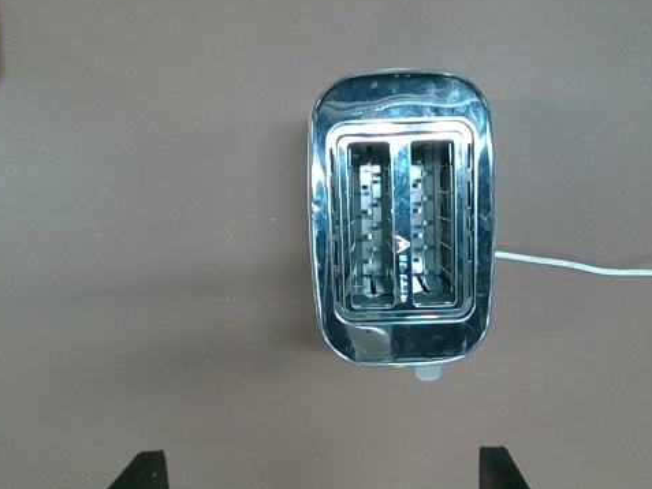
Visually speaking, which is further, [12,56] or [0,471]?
[0,471]

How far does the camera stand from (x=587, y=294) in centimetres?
61.0

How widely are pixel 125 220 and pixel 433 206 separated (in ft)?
1.218

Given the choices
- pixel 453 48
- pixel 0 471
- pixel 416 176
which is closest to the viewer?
pixel 416 176

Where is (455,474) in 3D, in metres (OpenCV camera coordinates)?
(0.165, 0.292, 0.649)

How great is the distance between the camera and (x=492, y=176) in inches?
17.05

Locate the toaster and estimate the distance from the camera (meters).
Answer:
[401, 216], 0.454 meters

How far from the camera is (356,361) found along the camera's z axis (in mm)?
461

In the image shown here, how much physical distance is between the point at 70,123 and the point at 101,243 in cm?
14.4

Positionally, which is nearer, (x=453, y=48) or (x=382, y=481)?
(x=453, y=48)

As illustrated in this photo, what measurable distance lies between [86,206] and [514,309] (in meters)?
0.526

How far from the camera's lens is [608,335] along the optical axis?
0.614 m

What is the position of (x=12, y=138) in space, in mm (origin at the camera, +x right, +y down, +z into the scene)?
(-367, -124, 647)

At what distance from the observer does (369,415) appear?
0.649 metres

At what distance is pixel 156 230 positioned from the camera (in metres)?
0.645

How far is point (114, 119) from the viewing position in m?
0.635

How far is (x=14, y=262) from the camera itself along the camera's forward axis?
66.3 cm

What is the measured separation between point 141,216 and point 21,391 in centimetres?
27.7
